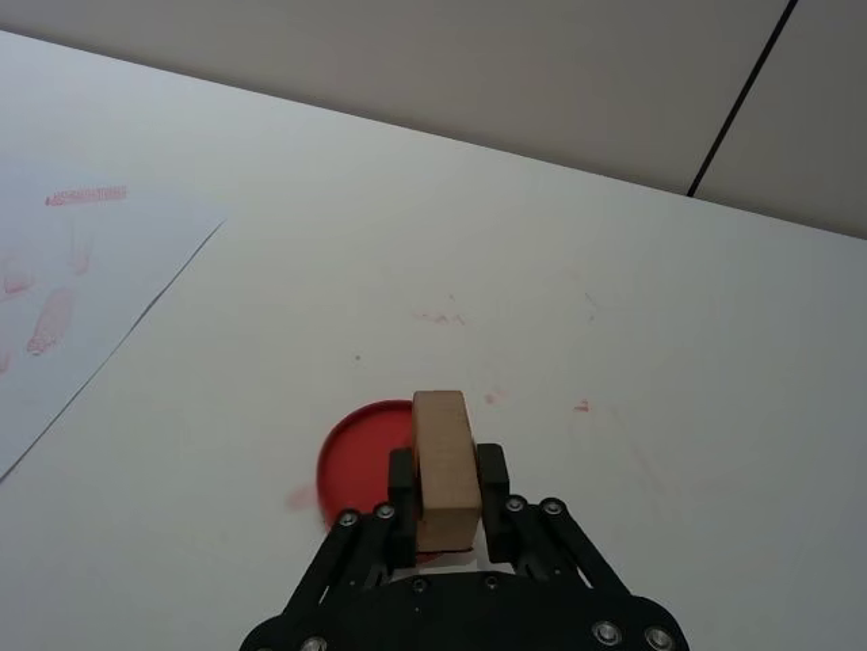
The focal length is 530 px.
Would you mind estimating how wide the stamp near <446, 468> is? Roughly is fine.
Looks like 18 mm.
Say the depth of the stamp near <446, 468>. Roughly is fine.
It's about 162 mm away.
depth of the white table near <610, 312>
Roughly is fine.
Somewhere near 290 mm.
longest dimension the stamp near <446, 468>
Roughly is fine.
It's about 50 mm long.
